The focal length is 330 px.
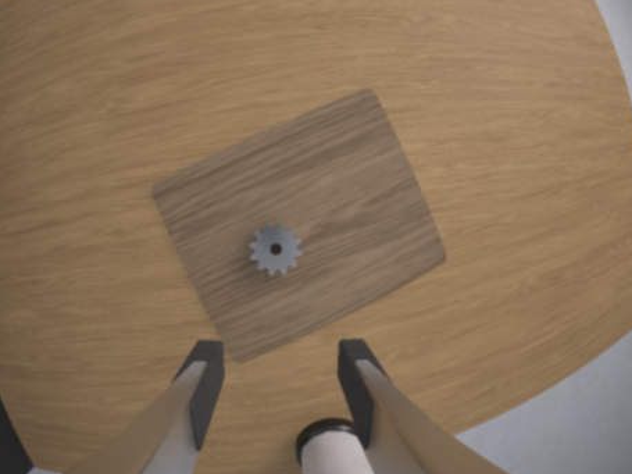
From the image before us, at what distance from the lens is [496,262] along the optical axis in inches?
15.68

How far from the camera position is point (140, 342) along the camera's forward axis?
1.129 ft

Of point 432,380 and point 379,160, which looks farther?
point 432,380

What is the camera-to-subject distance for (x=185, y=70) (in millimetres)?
329

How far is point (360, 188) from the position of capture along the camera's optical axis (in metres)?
0.364

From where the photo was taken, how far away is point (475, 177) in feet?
1.266

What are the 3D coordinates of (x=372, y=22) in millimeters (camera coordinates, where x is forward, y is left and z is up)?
(355, -78, 267)

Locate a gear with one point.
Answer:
[275,257]

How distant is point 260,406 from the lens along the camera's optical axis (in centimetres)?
36.9

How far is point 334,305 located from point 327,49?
29.8 centimetres

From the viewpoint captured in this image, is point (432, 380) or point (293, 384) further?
point (432, 380)

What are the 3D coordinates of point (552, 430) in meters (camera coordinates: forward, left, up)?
(1.364, -1.376, -1.129)

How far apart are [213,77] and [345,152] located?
174 millimetres

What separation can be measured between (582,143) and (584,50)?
0.652 ft

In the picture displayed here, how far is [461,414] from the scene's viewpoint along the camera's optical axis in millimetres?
411

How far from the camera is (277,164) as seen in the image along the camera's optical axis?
350mm

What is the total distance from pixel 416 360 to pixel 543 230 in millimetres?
261
